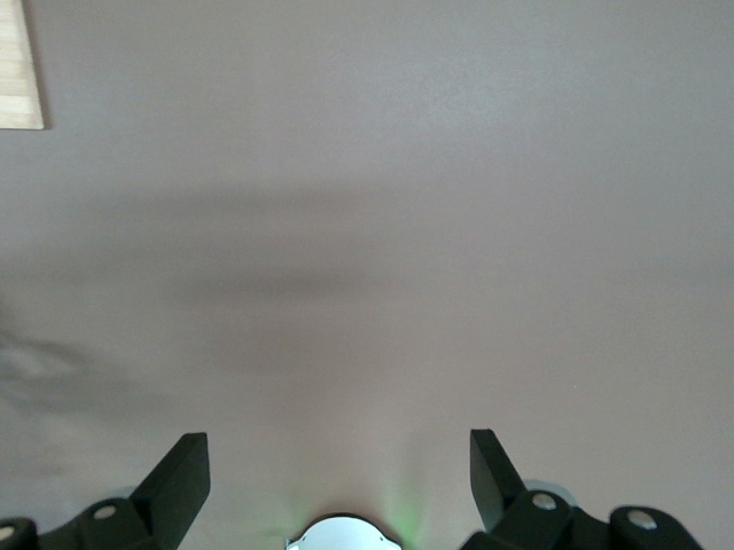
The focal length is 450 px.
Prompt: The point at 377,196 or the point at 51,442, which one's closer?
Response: point at 377,196

